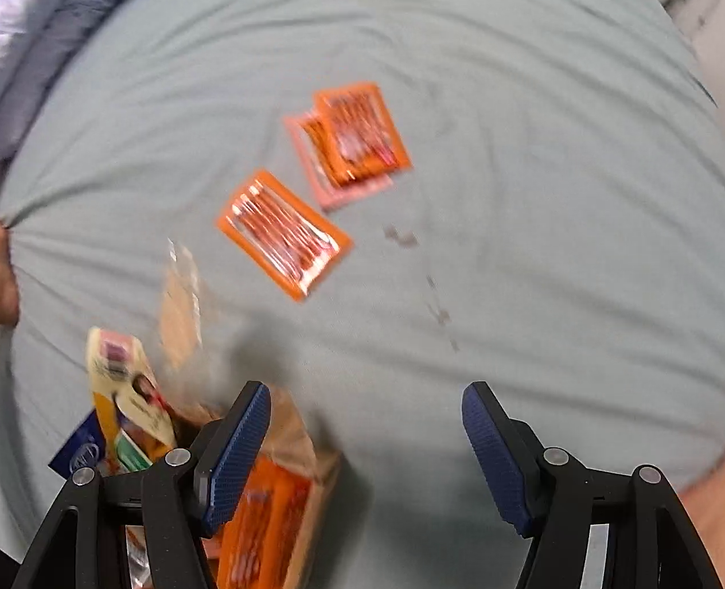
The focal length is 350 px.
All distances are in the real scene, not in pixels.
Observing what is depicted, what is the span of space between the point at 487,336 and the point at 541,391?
51mm

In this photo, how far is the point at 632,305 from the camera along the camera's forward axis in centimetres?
19.9

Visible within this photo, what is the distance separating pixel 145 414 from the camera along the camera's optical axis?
13.0 cm

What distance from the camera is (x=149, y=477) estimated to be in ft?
0.214

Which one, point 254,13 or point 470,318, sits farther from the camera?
point 254,13

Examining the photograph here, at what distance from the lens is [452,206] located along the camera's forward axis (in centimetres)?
23.3

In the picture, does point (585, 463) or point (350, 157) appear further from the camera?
point (350, 157)

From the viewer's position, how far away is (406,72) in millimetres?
269

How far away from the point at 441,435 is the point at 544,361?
80 mm

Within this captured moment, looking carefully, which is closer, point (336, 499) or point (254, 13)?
point (336, 499)

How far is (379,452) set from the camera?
0.200 metres

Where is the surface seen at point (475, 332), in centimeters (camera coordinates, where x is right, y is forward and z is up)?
(7.0, 21.1, -2.4)

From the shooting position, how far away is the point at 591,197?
0.223 meters

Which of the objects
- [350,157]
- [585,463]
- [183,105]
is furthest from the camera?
[183,105]

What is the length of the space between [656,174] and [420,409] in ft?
0.937

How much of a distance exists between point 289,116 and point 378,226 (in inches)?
5.21

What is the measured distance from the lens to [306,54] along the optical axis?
11.44 inches

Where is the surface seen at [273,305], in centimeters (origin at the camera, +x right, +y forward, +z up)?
(-5.9, 23.1, -0.8)

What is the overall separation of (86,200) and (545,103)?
460 millimetres

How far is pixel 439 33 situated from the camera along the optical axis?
11.02 inches

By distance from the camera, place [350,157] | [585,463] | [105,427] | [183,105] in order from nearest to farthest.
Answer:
[105,427] < [585,463] < [350,157] < [183,105]

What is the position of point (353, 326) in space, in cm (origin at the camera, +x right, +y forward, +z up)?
(-0.6, 22.1, -2.0)

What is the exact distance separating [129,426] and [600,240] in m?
0.311
